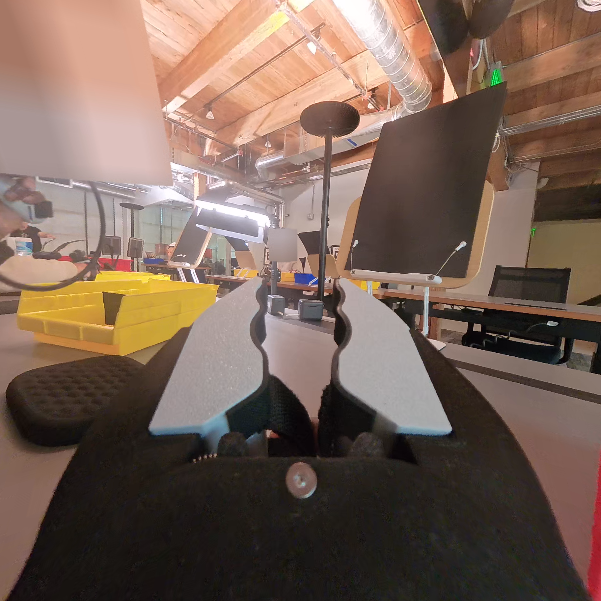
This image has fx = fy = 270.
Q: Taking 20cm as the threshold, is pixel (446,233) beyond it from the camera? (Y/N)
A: Y
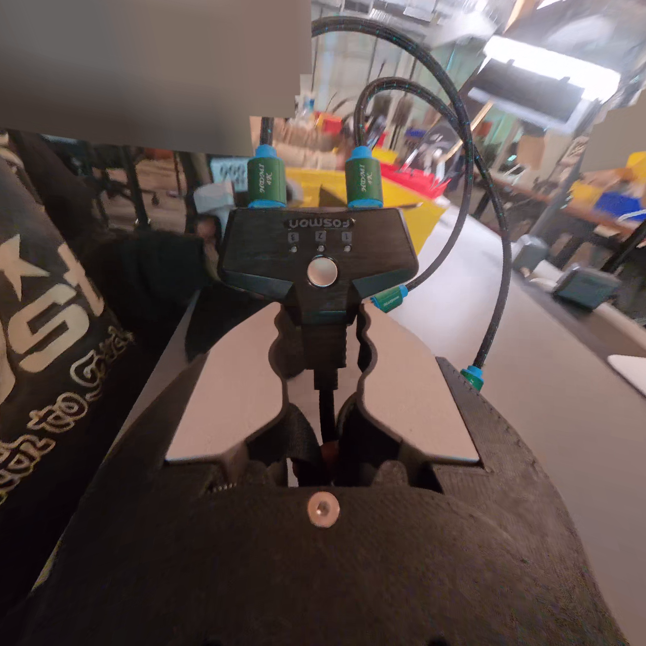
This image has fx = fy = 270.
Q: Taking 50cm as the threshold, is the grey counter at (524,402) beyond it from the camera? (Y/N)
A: N
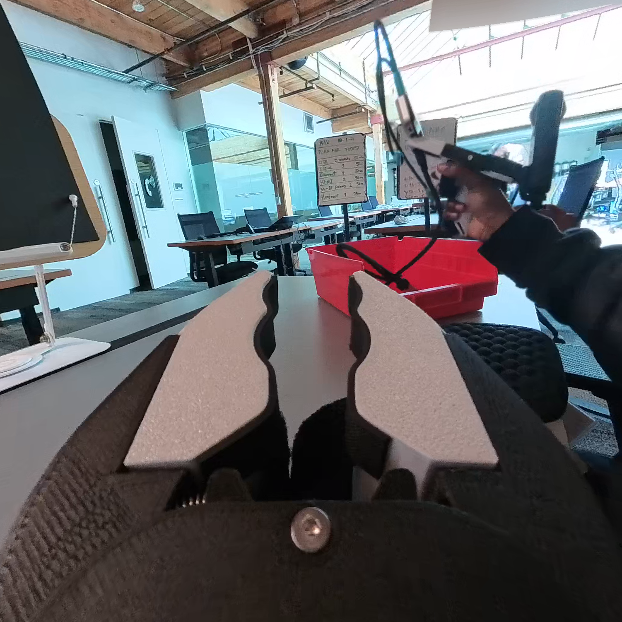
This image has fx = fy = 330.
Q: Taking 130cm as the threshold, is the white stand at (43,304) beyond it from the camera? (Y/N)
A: N
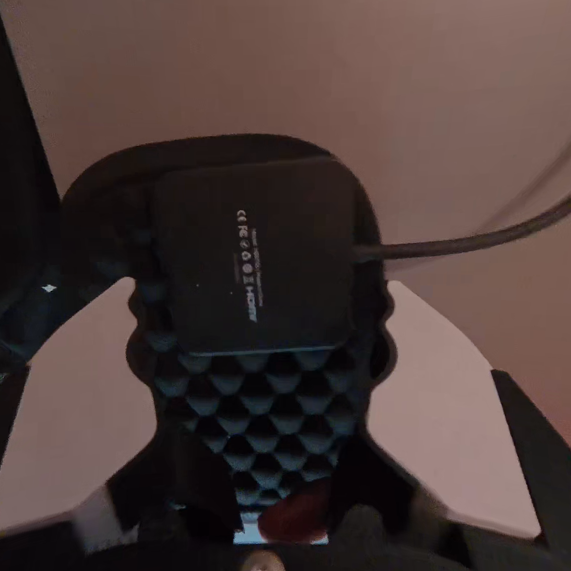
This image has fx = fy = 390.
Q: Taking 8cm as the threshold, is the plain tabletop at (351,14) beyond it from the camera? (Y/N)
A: Y
